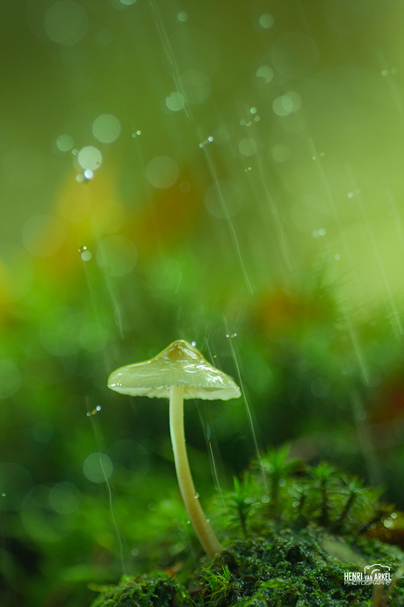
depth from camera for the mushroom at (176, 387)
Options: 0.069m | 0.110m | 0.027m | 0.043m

0.069m

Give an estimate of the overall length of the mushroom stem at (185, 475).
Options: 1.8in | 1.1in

1.1in

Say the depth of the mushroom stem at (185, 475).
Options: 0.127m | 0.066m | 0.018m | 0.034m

0.066m

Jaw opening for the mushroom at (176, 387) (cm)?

2.1cm

